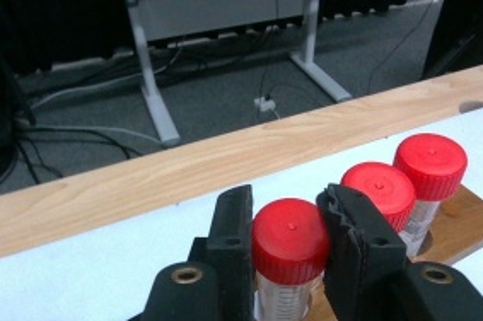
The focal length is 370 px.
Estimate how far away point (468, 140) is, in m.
0.338
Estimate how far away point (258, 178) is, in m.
0.305
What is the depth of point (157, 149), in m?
1.355
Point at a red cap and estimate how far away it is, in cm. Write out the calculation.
Pixel: (290, 239)
Opposite edges: (290, 198), (290, 284)
Apparent size = 284 - 198 = 86 px
Real size ≈ 1.9 cm
Distance from the camera = focal length * real size / apparent size = 370 * 1.9 / 86 = 8.2 cm
